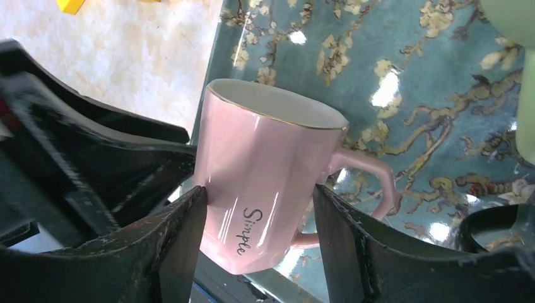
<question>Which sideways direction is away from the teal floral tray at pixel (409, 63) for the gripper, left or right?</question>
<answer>left</answer>
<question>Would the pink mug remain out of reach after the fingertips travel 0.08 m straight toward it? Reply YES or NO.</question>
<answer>NO</answer>
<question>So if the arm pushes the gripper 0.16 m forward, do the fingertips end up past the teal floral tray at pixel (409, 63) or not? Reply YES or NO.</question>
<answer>YES</answer>
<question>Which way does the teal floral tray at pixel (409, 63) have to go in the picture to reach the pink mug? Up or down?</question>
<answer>down</answer>
